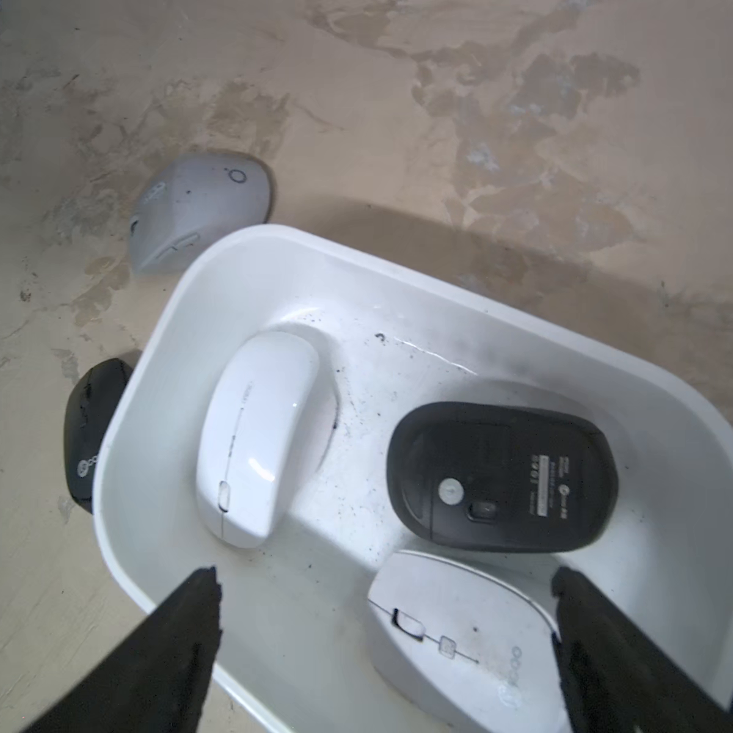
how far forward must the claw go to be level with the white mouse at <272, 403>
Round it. Roughly 12 cm.
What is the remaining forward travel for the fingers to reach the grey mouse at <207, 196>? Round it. Roughly 21 cm.
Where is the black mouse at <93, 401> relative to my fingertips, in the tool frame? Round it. 19 cm to the left; 5 cm down; 16 cm forward.
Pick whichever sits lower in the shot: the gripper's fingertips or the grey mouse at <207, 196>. The gripper's fingertips.
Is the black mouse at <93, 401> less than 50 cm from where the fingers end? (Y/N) Y.
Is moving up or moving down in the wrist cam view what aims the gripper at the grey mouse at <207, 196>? Up.
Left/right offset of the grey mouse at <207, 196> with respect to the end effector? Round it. 11 cm to the left.
